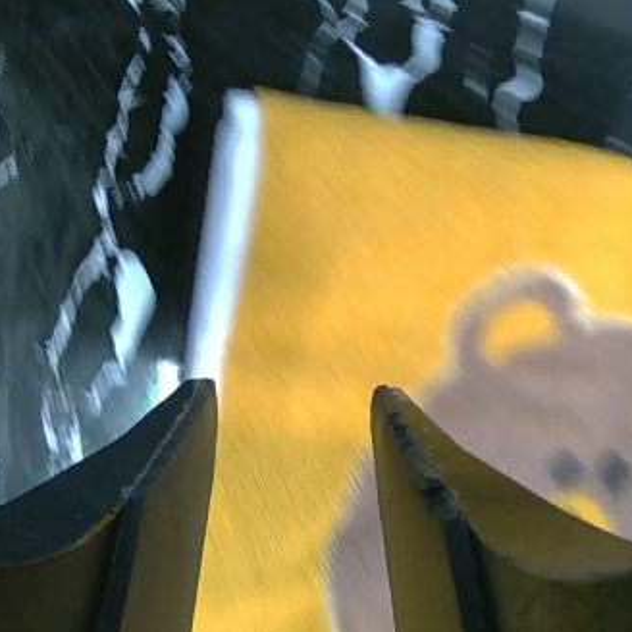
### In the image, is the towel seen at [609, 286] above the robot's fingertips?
yes

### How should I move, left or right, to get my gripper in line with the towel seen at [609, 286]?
right

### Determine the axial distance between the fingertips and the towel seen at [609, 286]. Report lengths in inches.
2.3

